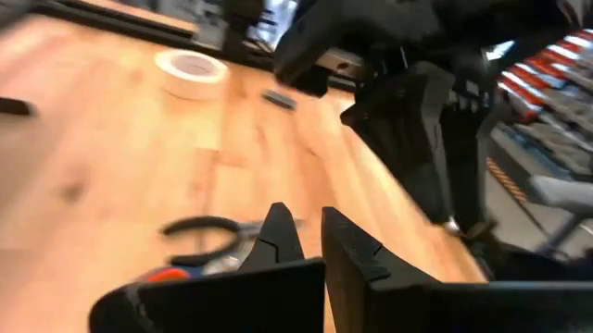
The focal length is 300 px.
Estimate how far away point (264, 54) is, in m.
0.683
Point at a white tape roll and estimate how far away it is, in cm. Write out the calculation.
Position in the image: (195, 73)
Edges: (164, 74), (227, 74)
Size in pixels = 227 - 164 = 63 px
True size: about 10.2 cm
Distance = focal length * true size / size in pixels = 300 * 10.2 / 63 = 48.6 cm
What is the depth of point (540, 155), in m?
2.959
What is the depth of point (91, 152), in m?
0.350
